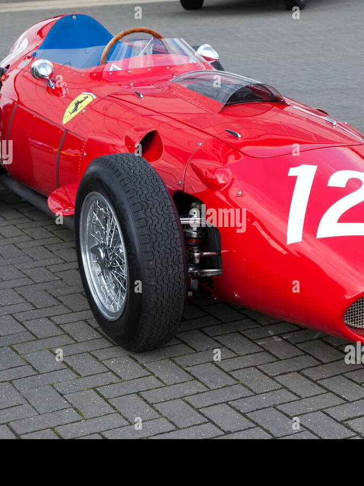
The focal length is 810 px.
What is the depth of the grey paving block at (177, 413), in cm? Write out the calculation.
Edge pixels: (155, 405), (205, 420)
Real span: about 23.9 cm
Span in pixels = sqrt((205 - 155)^2 + (420 - 405)^2) = 52 px
Depth = focal length * real span / span in pixels = 810 * 23.9 / 52 = 372.3 cm
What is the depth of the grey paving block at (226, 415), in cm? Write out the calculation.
Edge pixels: (200, 410), (252, 425)
Real span: about 24.4 cm
Span in pixels = sqrt((252 - 200)^2 + (425 - 410)^2) = 54 px
Depth = focal length * real span / span in pixels = 810 * 24.4 / 54 = 366.0 cm
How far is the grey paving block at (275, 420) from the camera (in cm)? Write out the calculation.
Edge pixels: (249, 413), (298, 432)
Real span: about 23.6 cm
Span in pixels = sqrt((298 - 249)^2 + (432 - 413)^2) = 53 px
Depth = focal length * real span / span in pixels = 810 * 23.6 / 53 = 360.7 cm
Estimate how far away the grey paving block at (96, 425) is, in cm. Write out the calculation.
Edge pixels: (59, 436), (127, 422)
Real span: about 31.0 cm
Span in pixels = sqrt((127 - 59)^2 + (436 - 422)^2) = 69 px
Depth = focal length * real span / span in pixels = 810 * 31.0 / 69 = 363.9 cm
